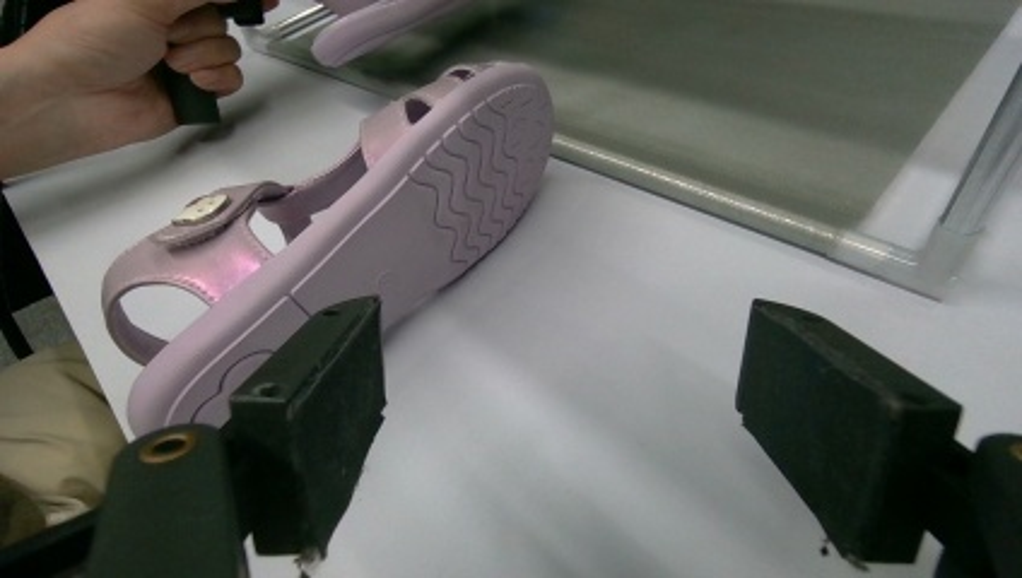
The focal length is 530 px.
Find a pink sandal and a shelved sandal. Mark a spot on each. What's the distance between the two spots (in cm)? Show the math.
Pink sandal: at (353, 30), depth ≈ 27.5 cm
Shelved sandal: at (420, 201), depth ≈ 16.5 cm
Gap across the image ≈ 12.2 cm
Depth gap = 27.5 - 16.5 = 11.0 cm
Total distance = √(gap across the image² + depth gap²) = √(12.2² + 11.0²) = 16.4 cm
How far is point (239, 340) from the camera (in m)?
0.14
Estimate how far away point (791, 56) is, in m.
0.27
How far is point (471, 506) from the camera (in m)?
0.15
